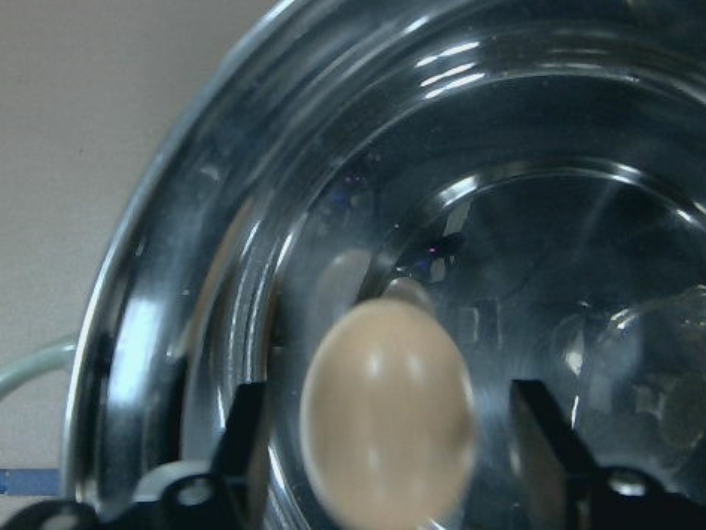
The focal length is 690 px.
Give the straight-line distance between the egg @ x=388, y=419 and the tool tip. The gap is 0.4 inches.
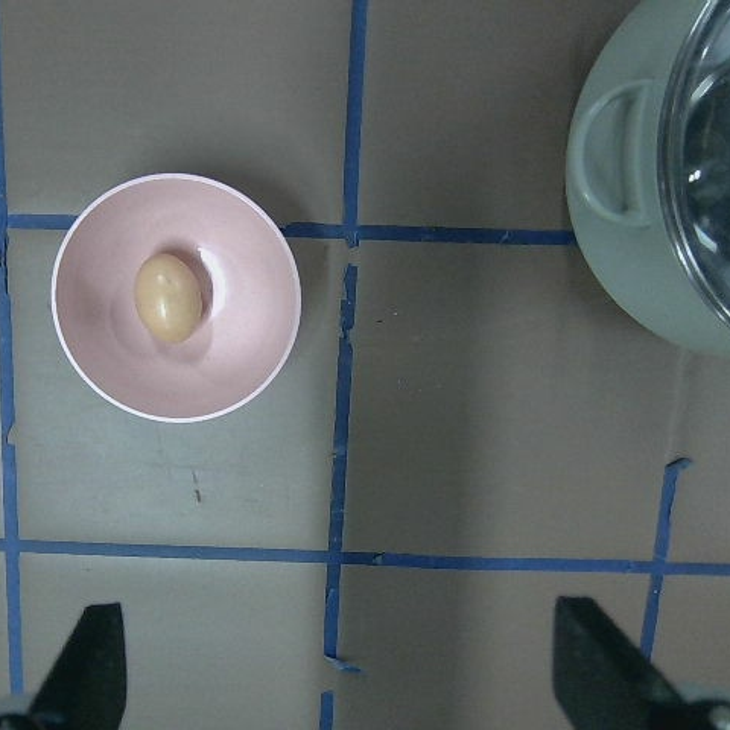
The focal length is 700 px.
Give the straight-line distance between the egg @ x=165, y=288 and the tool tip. The gap is 12.4 inches.
